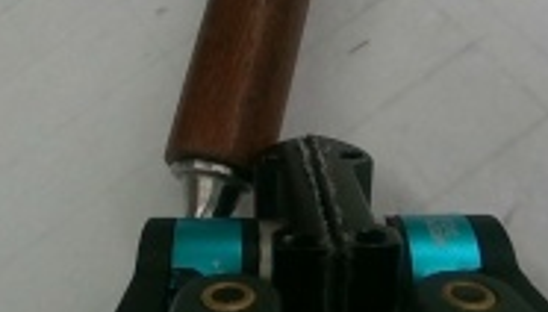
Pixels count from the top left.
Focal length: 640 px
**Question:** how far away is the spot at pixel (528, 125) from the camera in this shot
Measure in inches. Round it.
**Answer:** 4 in.

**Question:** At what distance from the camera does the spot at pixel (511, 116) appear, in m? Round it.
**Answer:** Approximately 0.11 m.

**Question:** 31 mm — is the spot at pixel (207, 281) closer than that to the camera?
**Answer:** no

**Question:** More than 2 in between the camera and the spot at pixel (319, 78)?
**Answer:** yes

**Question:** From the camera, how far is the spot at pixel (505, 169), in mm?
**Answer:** 109 mm, roughly.

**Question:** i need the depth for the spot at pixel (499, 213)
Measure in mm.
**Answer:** Approximately 107 mm.

